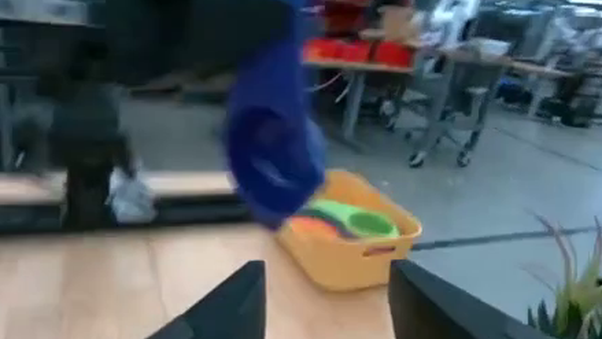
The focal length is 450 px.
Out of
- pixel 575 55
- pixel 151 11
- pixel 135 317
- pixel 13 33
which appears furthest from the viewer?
pixel 575 55

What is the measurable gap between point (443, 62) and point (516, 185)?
3.888 ft

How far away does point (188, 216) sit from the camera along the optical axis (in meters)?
0.60

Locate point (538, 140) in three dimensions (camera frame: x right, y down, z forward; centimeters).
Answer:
(272.6, -32.3, 525.0)

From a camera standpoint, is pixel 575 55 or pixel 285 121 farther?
pixel 575 55

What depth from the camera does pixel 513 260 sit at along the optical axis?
8.220 ft

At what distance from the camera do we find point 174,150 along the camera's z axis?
3.08 meters

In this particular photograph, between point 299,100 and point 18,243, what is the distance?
46.3cm

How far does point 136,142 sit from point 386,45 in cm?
207.4

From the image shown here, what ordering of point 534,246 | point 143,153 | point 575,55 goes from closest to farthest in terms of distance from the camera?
1. point 534,246
2. point 143,153
3. point 575,55

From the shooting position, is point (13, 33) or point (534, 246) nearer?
point (13, 33)

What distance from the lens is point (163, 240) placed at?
0.56 m

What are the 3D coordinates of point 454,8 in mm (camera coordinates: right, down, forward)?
(1139, -1190, 3447)

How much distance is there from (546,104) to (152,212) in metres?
5.94

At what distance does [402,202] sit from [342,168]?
584mm

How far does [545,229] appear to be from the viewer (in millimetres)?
2988

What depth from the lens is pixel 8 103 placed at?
2.34m

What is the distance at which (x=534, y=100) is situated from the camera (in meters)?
5.62

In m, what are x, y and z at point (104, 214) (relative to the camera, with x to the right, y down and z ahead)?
(-0.248, 0.057, 0.546)

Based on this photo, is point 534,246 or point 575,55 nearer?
point 534,246

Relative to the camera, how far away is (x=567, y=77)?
534.3 centimetres

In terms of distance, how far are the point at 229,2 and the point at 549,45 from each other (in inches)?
235.22

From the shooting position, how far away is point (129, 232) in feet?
1.84
